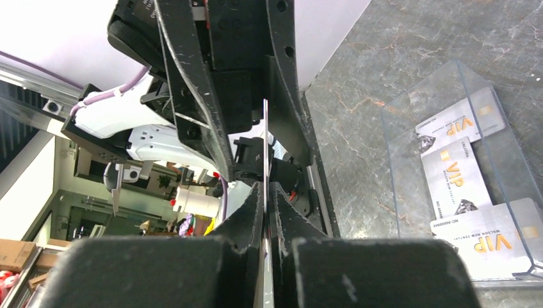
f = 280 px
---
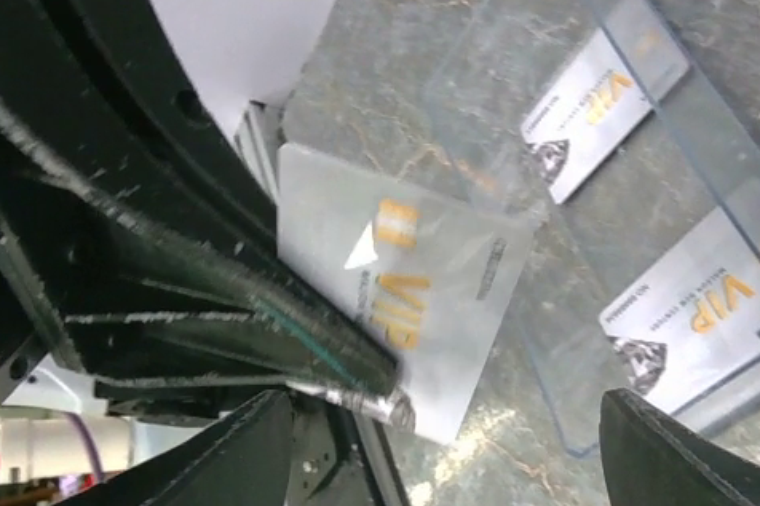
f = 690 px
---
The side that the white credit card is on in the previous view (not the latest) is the right.
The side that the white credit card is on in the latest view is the right.
